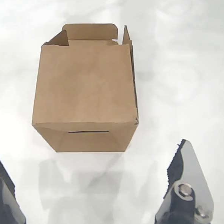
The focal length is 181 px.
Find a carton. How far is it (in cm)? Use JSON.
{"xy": [86, 89], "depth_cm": 14.2}
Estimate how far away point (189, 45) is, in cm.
26.2
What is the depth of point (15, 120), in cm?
22.5
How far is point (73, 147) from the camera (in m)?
0.192
